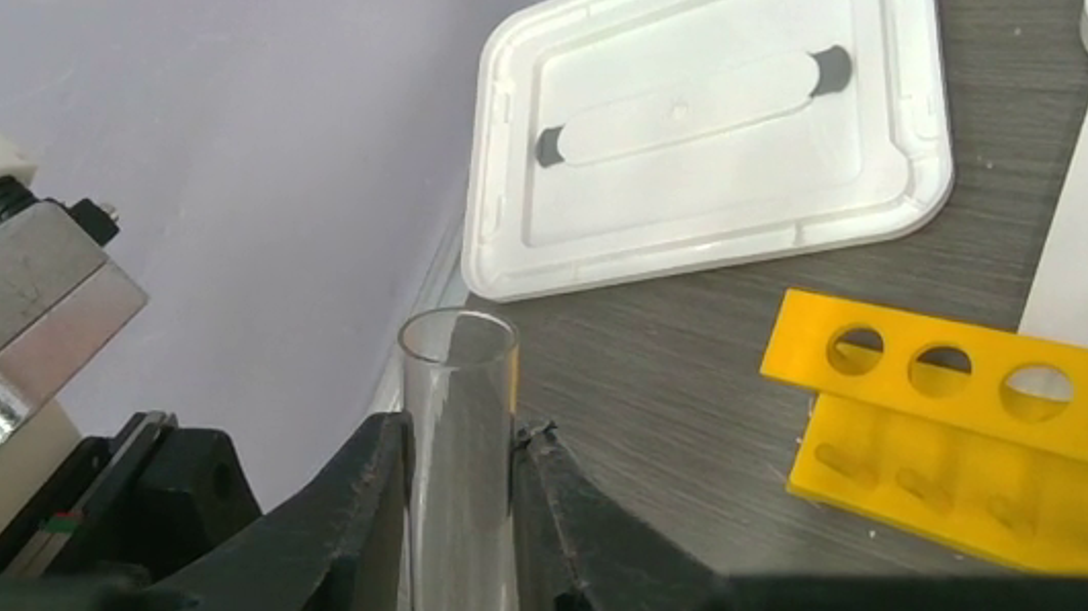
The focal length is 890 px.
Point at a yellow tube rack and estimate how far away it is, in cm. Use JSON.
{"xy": [1072, 452], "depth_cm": 29.7}
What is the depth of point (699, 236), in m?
0.500
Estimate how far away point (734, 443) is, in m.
0.462
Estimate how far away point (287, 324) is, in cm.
60.9
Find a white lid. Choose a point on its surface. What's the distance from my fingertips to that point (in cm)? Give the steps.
Where the fingertips would meet: at (454, 438), depth ≈ 14.9 cm
White lid: at (716, 105), depth ≈ 52.5 cm
Ahead = object depth − fingertip depth = 52.5 − 14.9 = 37.6 cm
Right of the fingertips ≈ 14.8 cm
Down from the fingertips ≈ -15.2 cm
Distance = √(ahead² + right² + down²) = √(37.6² + 14.8² + (-15.2)²) = 43.2 cm
